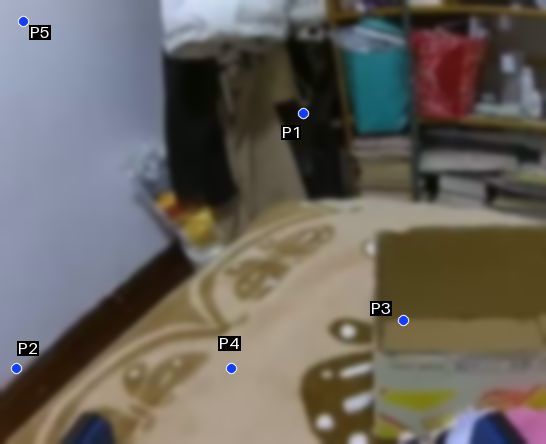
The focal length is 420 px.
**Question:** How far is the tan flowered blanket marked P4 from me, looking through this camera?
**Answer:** 401 mm.

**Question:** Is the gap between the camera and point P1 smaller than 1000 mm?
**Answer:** No.

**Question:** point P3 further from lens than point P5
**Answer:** No.

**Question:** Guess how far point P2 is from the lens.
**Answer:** 1016 mm.

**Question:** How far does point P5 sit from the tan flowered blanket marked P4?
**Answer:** 1106 mm.

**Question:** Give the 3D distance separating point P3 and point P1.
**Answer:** 1041 mm.

